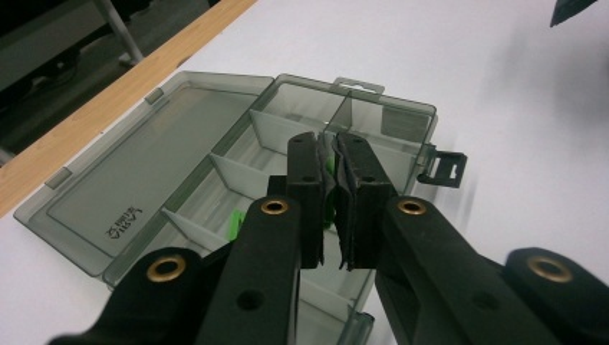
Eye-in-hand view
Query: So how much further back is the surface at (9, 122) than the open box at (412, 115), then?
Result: ~131.1 cm.
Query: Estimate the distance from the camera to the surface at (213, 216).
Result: ~23.2 cm.
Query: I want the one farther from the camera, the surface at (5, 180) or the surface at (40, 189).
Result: The surface at (5, 180).
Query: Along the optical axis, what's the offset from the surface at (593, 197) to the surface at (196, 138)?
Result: ~8.1 cm.
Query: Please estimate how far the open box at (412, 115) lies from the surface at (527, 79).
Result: ~14.4 cm.
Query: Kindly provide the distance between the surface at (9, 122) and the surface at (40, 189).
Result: ~179.9 cm.
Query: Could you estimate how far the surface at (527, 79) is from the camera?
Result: ~28.4 cm.
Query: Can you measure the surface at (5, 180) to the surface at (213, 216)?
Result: ~25.6 cm.
